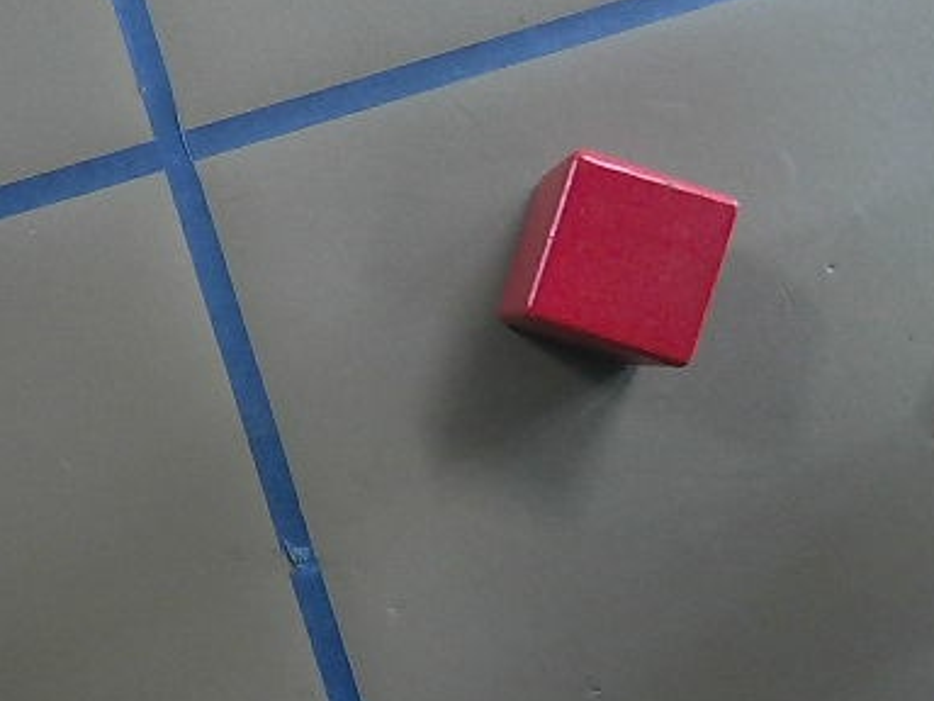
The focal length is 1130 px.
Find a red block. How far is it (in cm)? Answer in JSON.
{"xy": [616, 268], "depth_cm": 31.0}
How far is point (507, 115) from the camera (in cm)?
35.7
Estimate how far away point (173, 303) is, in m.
0.353
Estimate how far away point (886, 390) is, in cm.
36.2
